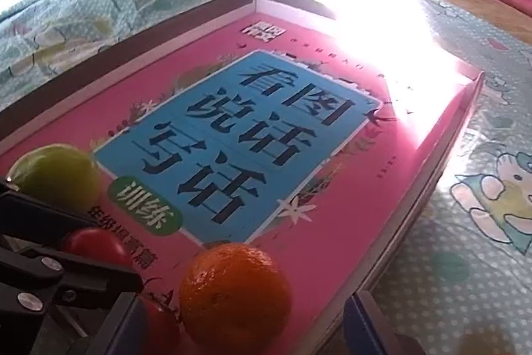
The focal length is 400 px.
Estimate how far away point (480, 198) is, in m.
0.213
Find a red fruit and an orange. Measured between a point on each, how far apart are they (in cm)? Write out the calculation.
Red fruit: at (96, 244), depth ≈ 15.0 cm
Orange: at (236, 297), depth ≈ 13.2 cm
Offset in the image plane ≈ 5.9 cm
Depth offset = 15.0 - 13.2 = 1.8 cm
Distance = sqrt(offset in the image plane^2 + depth offset^2) = sqrt(5.9^2 + 1.8^2) = 6.2 cm
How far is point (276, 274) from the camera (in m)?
0.140
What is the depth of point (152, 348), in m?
0.138
